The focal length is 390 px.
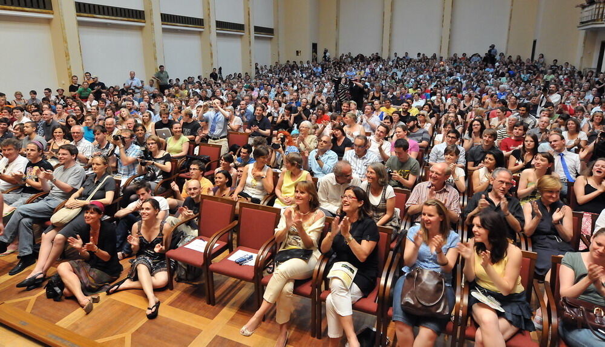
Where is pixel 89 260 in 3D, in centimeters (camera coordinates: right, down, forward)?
(-198, 80, 362)

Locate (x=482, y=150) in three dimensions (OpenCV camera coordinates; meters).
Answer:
(2.23, -0.29, 4.85)

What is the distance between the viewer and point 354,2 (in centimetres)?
2261

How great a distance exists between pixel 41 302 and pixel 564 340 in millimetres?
4009

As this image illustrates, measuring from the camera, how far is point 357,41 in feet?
75.3

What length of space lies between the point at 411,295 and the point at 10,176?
466 cm

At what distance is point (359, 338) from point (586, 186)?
2673 mm

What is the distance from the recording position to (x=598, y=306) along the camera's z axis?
92.3 inches

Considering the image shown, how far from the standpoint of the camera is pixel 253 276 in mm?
3111

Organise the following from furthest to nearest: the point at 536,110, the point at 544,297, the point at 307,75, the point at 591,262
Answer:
the point at 307,75 > the point at 536,110 > the point at 544,297 > the point at 591,262

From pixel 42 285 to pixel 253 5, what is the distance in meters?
18.2

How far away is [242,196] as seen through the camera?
4.47 metres

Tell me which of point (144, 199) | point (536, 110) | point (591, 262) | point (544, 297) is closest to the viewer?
point (591, 262)

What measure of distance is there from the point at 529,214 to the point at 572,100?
648 centimetres

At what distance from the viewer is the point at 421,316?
2.54 metres

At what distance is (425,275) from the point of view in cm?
254

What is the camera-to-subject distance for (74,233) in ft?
12.4

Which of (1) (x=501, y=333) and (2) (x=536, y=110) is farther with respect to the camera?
(2) (x=536, y=110)

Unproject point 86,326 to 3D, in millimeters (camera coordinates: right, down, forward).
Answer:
(-1716, 1217, 3104)

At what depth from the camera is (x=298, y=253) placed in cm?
303

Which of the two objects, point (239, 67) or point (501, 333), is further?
point (239, 67)

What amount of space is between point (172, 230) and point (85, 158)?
9.09ft

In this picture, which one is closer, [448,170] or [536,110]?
[448,170]
